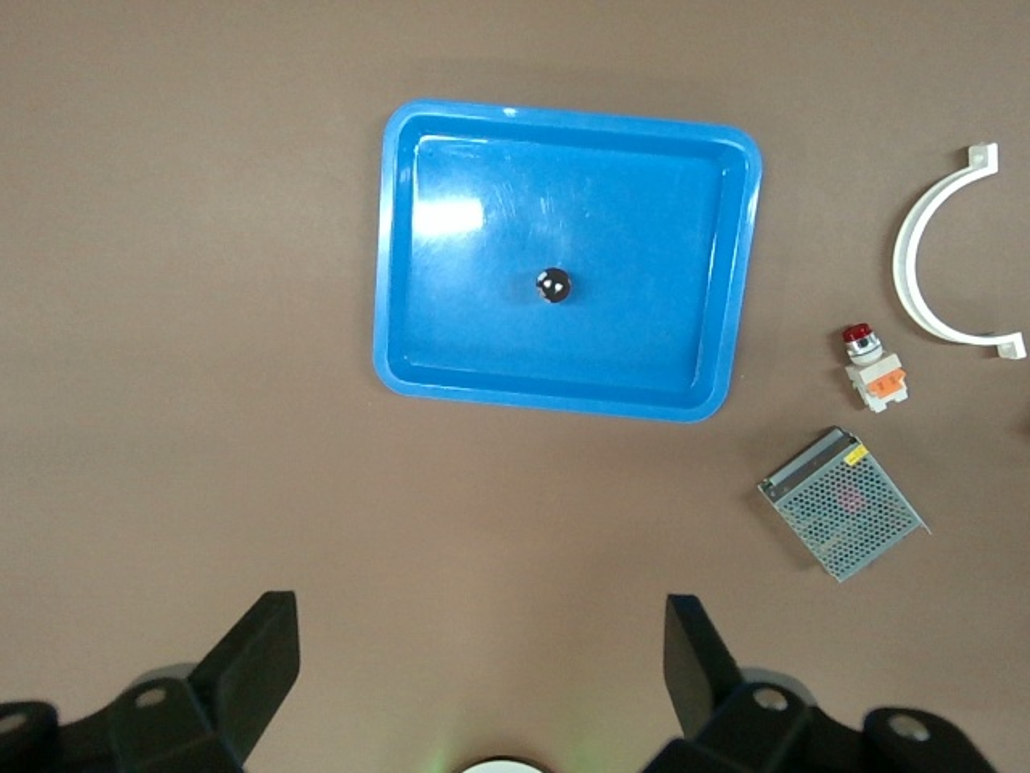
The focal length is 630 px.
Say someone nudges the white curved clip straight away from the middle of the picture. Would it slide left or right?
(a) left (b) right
b
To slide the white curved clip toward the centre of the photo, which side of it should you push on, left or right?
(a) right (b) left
a
